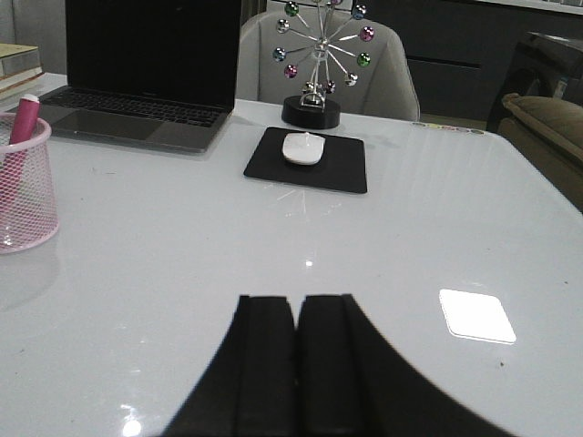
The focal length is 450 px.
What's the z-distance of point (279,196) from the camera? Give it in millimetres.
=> 545 mm
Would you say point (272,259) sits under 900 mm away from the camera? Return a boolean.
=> True
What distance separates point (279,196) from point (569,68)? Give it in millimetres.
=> 1578 mm
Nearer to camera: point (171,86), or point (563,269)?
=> Point (563,269)
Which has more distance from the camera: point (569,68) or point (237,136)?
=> Point (569,68)
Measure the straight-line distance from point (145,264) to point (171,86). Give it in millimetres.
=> 480 mm
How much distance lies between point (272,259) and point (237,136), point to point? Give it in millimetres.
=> 330 mm
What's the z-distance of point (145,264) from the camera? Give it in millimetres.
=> 400 mm
